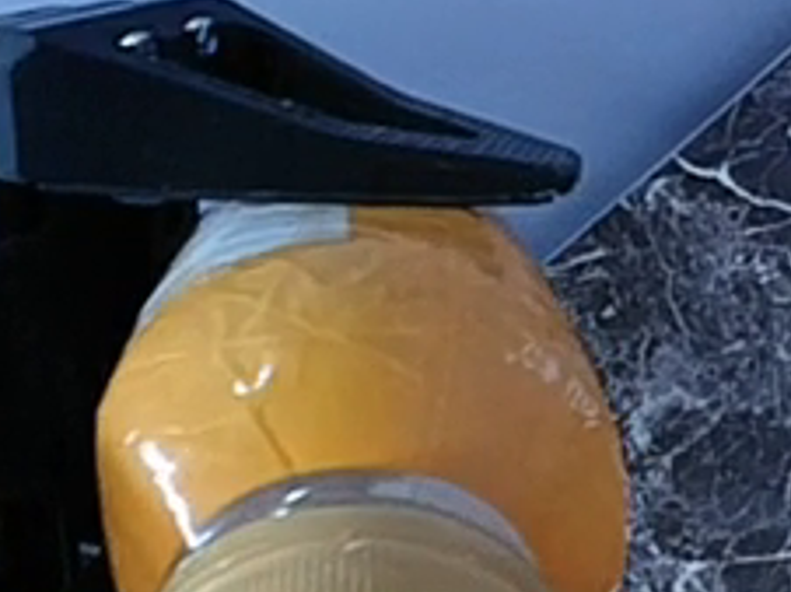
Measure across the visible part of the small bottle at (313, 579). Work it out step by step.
True size ≈ 5.5 cm
Edge pixels: (117, 579), (617, 579)
Size in the image = 617 - 117 = 500 px
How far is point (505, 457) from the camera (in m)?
0.118
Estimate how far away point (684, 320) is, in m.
0.596
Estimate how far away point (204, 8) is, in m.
0.193
